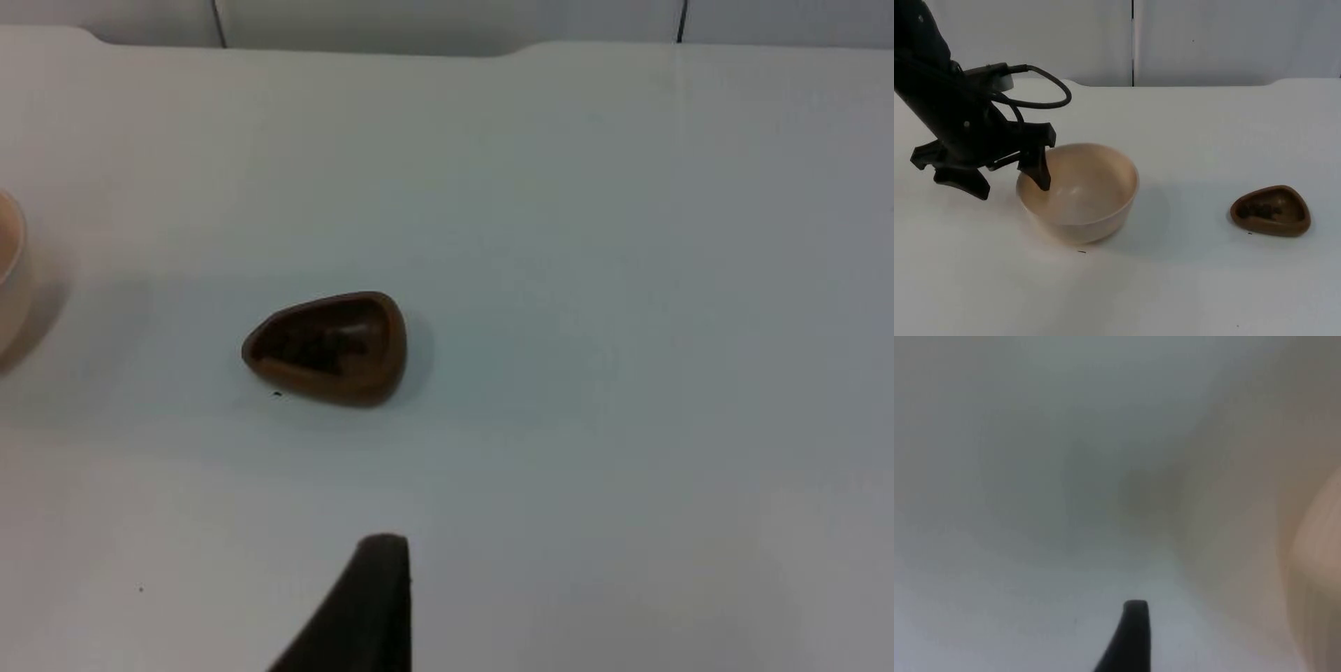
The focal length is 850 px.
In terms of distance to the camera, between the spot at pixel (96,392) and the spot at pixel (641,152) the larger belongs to the spot at pixel (641,152).
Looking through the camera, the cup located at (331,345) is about 495 mm away.
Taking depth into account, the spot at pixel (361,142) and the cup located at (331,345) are 217 mm apart.
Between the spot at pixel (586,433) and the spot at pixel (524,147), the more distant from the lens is the spot at pixel (524,147).
